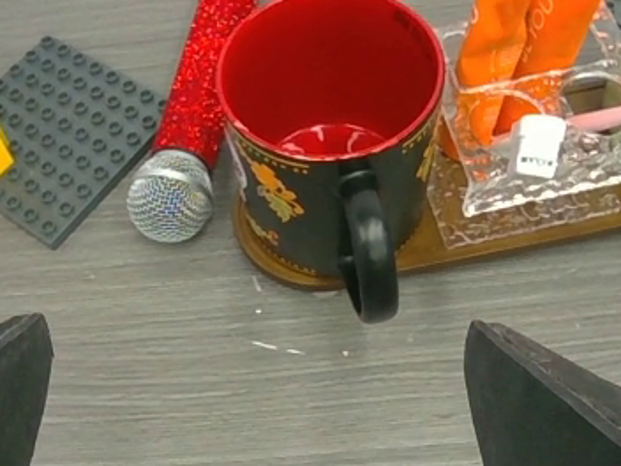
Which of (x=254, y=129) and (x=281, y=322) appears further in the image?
(x=281, y=322)

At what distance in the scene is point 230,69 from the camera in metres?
0.358

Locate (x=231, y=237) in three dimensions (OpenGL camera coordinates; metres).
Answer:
(-0.049, -0.003, -0.464)

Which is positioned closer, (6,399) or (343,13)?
(6,399)

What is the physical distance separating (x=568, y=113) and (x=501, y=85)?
3.5cm

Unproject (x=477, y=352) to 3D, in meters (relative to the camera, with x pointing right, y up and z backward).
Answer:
(0.031, -0.022, -0.143)

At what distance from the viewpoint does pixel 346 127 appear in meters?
0.448

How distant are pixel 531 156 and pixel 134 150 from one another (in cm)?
29.3

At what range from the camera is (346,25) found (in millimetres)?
385

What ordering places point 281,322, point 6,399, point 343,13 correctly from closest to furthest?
point 6,399 < point 343,13 < point 281,322

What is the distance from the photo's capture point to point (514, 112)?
379 mm

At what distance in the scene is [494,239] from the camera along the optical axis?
424mm

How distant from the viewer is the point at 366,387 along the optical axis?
0.414m

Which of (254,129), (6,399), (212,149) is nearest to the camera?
(6,399)

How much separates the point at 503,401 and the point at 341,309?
1.020 ft

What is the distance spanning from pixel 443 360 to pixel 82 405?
0.658 feet

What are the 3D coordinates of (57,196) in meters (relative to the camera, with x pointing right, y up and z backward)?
(-0.160, 0.023, -0.474)

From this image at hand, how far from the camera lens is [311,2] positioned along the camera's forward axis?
1.230 feet

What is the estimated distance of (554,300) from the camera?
43.5 centimetres

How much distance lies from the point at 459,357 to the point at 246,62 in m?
0.194

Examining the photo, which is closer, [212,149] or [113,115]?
[212,149]

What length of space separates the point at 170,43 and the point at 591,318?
33.8 centimetres

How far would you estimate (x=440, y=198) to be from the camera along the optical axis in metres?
0.437
